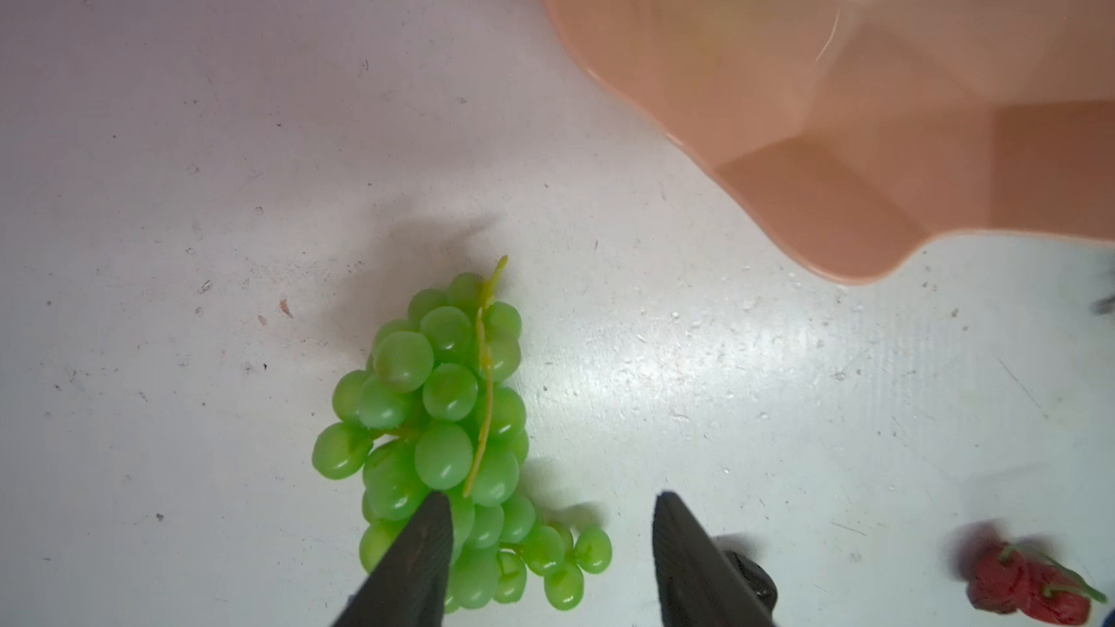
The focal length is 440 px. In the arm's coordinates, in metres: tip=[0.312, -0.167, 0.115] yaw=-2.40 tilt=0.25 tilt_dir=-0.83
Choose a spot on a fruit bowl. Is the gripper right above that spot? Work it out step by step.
Fruit bowl: at (909, 82)
Spot straight below the gripper: (544, 338)
Gap right in the image ≈ 0.132 m
Gap up in the image ≈ 0.098 m
Image right, in the arm's axes = (cos(yaw), sin(yaw)) = (cos(-2.40), sin(-2.40)) = (-0.737, -0.675)
Image up, in the arm's axes = (-sin(yaw), cos(yaw)) = (0.675, -0.737)
Move = gap right · image right + gap up · image up = 0.132 · (-0.737, -0.675) + 0.098 · (0.675, -0.737) = (-0.031, -0.161) m
New position = tip + move = (0.312, -0.167) + (-0.031, -0.161) = (0.281, -0.328) m
Length of the move = √((-0.031)² + (-0.161)²) = 0.164 m
Lined up (within 0.02 m)? 0.164 ≥ 0.02, so no
